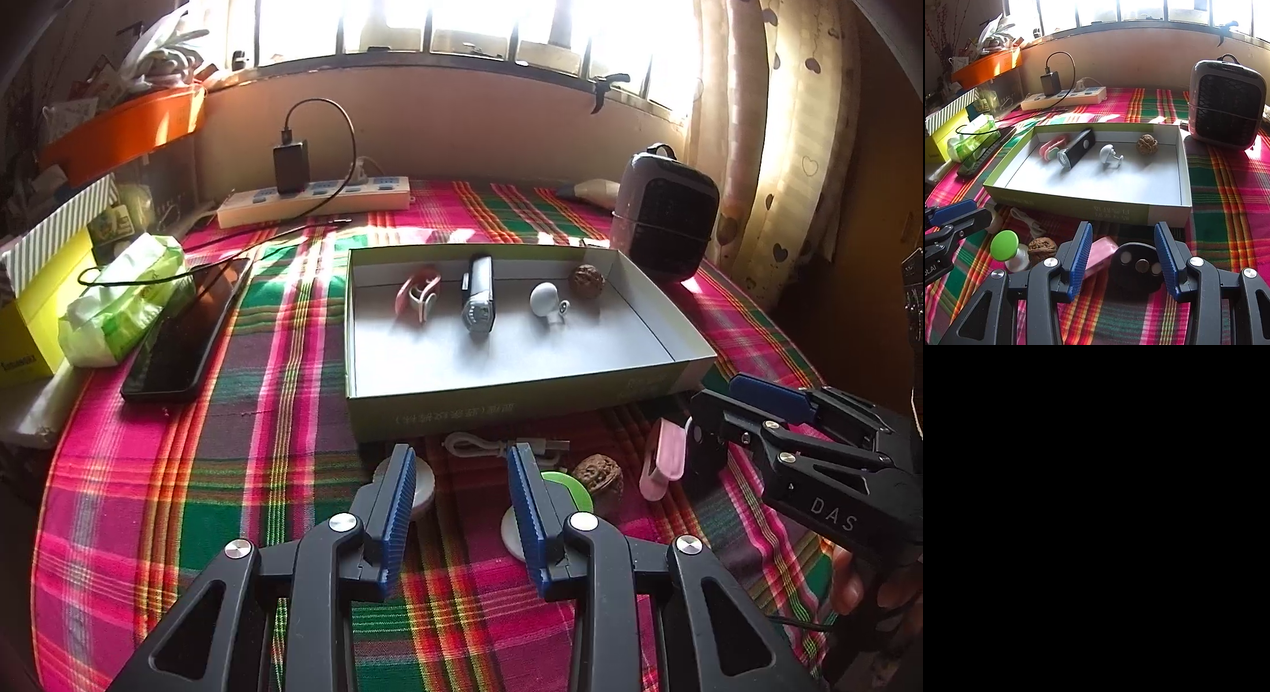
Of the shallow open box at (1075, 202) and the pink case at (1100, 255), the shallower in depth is the pink case.
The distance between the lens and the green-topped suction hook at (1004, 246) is 148 mm.
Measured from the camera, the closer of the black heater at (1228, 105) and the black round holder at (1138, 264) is the black round holder.
